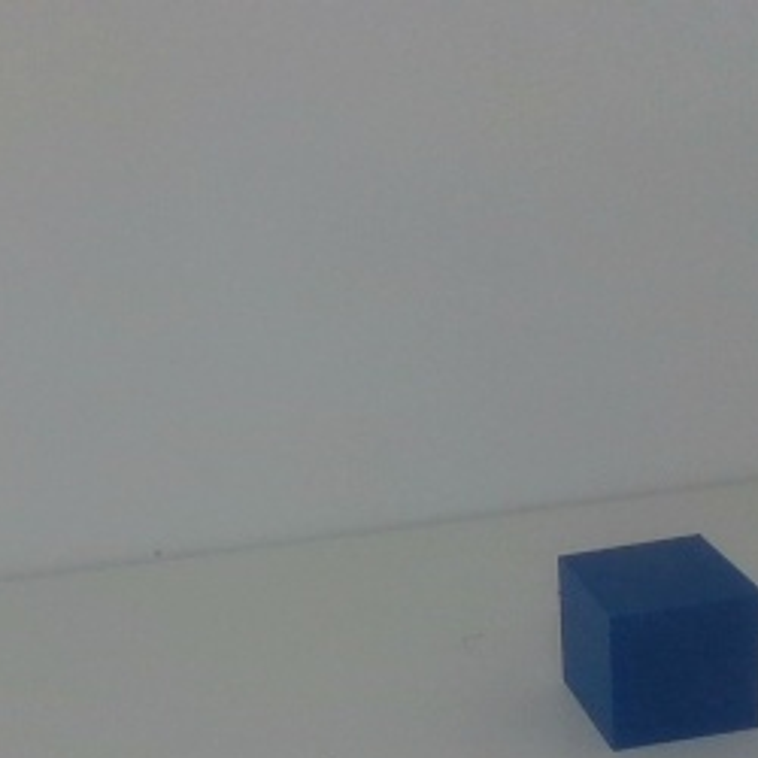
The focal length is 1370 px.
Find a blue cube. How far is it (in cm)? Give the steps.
Pixel: (665, 641)
Edges: (648, 544), (680, 739)
Span in the image = sqrt((680 - 648)**2 + (739 - 544)**2) = 198 px
Actual span ~ 6.5 cm
Depth = focal length * actual span / span in the image = 1370 * 6.5 / 198 = 45.0 cm
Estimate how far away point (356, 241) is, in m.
0.578
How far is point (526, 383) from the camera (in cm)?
60.6
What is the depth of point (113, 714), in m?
0.508
